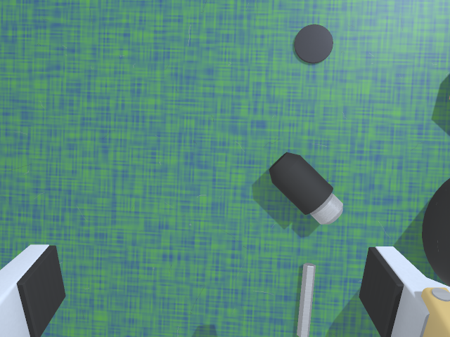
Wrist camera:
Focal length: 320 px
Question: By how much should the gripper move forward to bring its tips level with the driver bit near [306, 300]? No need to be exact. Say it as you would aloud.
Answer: seventy millimetres

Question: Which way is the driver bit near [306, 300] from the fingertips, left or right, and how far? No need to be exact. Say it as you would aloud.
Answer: fifty-seven millimetres to the right

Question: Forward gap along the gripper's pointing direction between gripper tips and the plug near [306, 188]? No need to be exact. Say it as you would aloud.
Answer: seventy-eight millimetres

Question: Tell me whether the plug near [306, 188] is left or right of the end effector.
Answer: right

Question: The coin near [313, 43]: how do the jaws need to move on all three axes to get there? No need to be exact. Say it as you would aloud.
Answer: sixty-two millimetres to the right / seventy-six millimetres up / one hundred twenty-seven millimetres forward

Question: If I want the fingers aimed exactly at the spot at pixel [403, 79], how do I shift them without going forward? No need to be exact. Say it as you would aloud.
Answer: one hundred twenty millimetres to the right / fifty-five millimetres up

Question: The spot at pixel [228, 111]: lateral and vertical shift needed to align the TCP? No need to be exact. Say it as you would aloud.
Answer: eight millimetres to the right / thirty-four millimetres up

